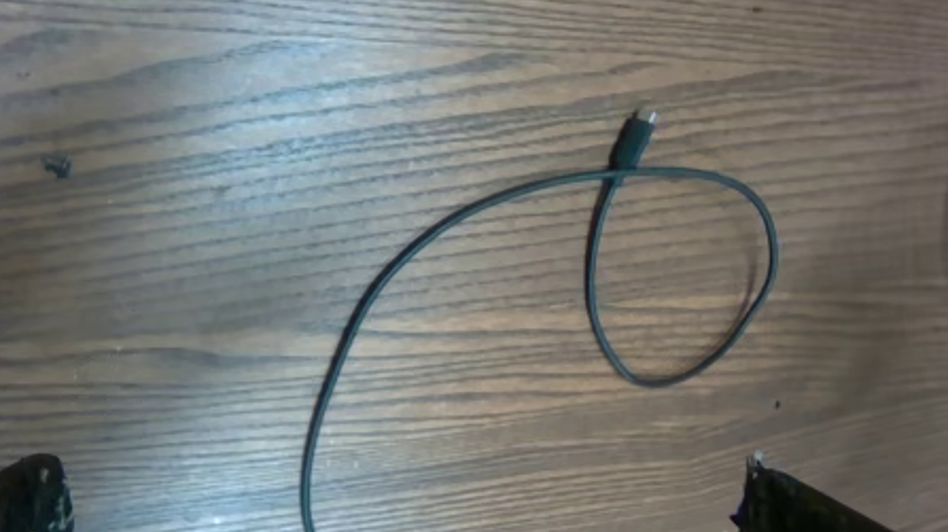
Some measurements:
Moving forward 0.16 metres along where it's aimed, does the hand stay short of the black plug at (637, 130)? yes
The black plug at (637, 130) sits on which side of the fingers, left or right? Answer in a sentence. I'd say right.
